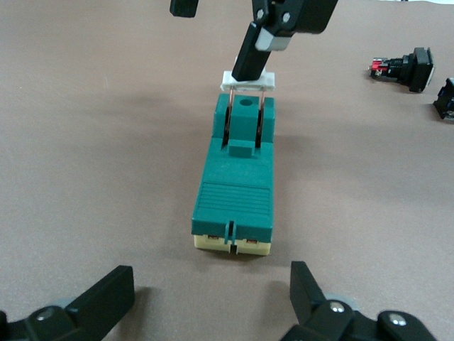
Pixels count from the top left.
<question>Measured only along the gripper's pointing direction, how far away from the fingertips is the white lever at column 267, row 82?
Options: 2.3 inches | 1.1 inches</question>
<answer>2.3 inches</answer>
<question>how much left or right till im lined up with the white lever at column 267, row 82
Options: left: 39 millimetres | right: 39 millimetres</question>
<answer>right: 39 millimetres</answer>
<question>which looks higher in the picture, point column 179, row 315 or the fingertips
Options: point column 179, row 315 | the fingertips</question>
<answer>the fingertips</answer>
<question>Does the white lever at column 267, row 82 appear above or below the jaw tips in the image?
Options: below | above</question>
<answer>above</answer>
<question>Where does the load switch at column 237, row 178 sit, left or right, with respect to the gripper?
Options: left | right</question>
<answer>right</answer>
